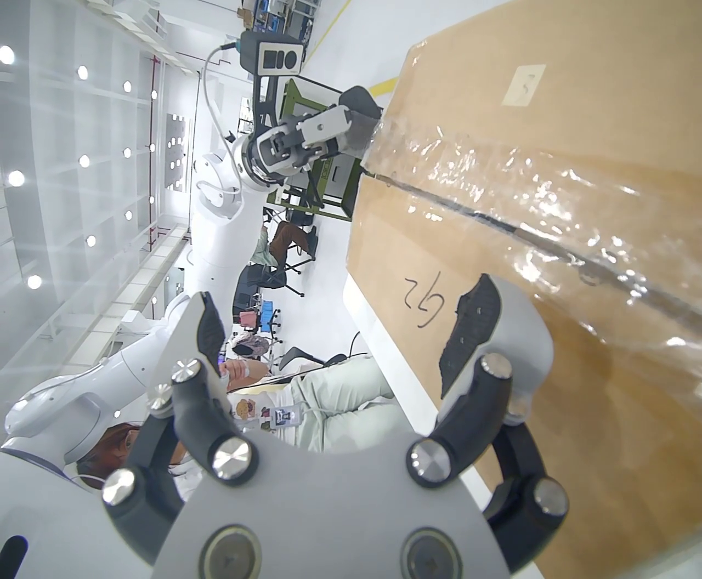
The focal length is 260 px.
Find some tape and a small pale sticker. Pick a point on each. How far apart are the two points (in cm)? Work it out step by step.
Tape: pixel (520, 181), depth ≈ 12.2 cm
Small pale sticker: pixel (523, 85), depth ≈ 12.4 cm
Difference across the image ≈ 5.3 cm
Depth difference = 12.4 − 12.2 = 0.2 cm
Straight-line distance = √(difference across the image² + depth difference²) = √(5.3² + 0.2²) = 5.3 cm
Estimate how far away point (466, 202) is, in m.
0.15
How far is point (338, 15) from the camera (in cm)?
322.1
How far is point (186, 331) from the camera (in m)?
0.09
